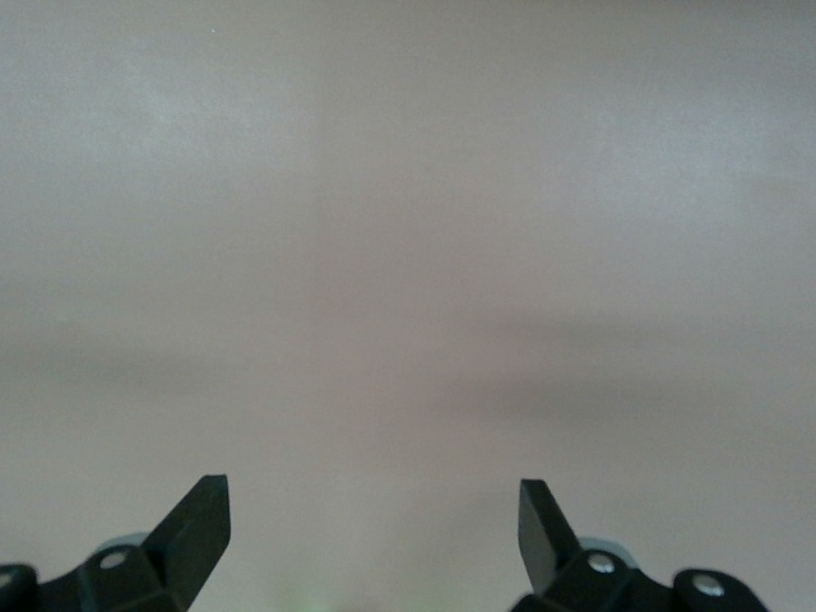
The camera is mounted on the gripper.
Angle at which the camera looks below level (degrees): 77
